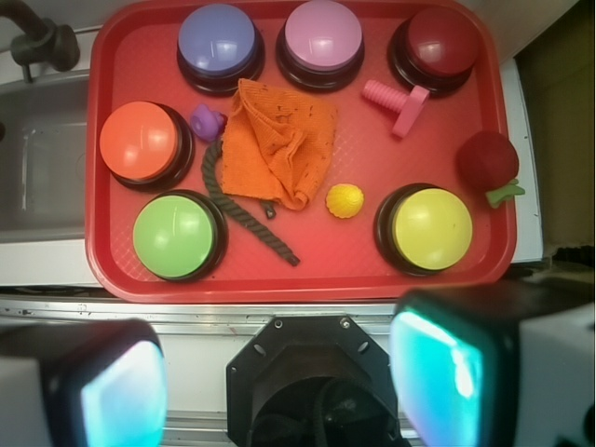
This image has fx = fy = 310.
### Estimate the distance between the camera and the yellow button at pixel 430,229.
around 26.0 cm

### Estimate the distance between the camera and the corn at pixel 345,200.
around 27.4 cm

### Estimate the distance between the camera and the surface at 466,107.
around 30.3 cm

### Estimate the distance between the camera and the surface at 162,19.
around 30.5 cm

### Estimate the distance between the camera and the surface at 369,175.
around 29.8 cm

